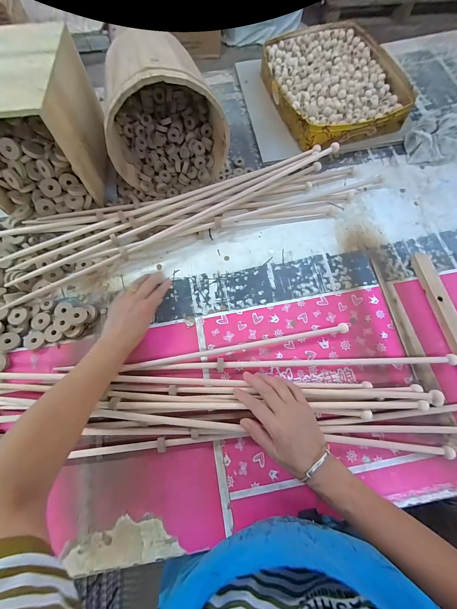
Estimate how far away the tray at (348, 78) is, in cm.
66.9
